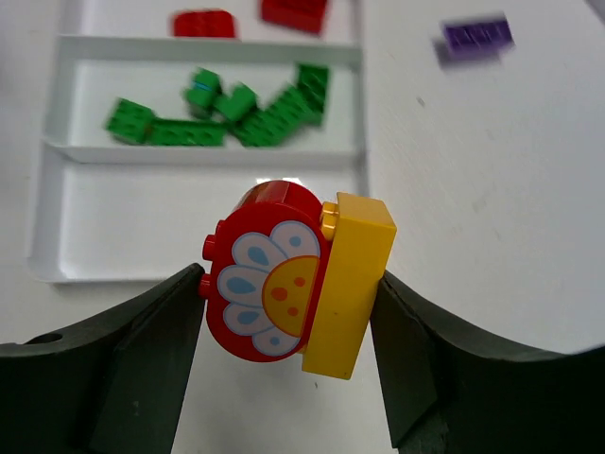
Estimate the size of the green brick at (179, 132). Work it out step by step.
Real span ≈ 6.3 cm
Edge pixels: (152, 132), (224, 134)
Span in the image = sqrt((224 - 152)^2 + (134 - 132)^2) = 72 px
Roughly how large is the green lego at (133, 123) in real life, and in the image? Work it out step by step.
Real span ≈ 3.5 cm
Edge pixels: (111, 114), (149, 130)
Span in the image = sqrt((149 - 111)^2 + (130 - 114)^2) = 41 px
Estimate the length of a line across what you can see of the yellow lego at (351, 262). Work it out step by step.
Real span ≈ 6.7 cm
Edge pixels: (331, 375), (363, 198)
Span in the image = sqrt((363 - 331)^2 + (375 - 198)^2) = 180 px
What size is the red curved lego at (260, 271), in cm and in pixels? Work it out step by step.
Real span ≈ 6.6 cm
Edge pixels: (241, 357), (282, 180)
Span in the image = sqrt((282 - 241)^2 + (357 - 180)^2) = 182 px
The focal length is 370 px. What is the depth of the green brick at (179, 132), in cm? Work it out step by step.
Distance = focal length * real span / span in the image = 370 * 6.3 / 72 = 32.4 cm
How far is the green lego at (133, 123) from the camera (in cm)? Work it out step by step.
Distance = focal length * real span / span in the image = 370 * 3.5 / 41 = 31.6 cm
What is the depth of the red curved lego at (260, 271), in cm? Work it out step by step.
Distance = focal length * real span / span in the image = 370 * 6.6 / 182 = 13.4 cm
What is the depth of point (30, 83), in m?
0.340
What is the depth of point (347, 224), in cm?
11.8
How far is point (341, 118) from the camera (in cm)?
34.6
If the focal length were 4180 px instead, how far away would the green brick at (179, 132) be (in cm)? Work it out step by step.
Distance = focal length * real span / span in the image = 4180 * 6.3 / 72 = 365.8 cm
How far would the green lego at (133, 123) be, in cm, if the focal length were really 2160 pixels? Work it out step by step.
Distance = focal length * real span / span in the image = 2160 * 3.5 / 41 = 184.4 cm
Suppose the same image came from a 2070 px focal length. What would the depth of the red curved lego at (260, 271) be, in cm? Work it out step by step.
Distance = focal length * real span / span in the image = 2070 * 6.6 / 182 = 75.1 cm
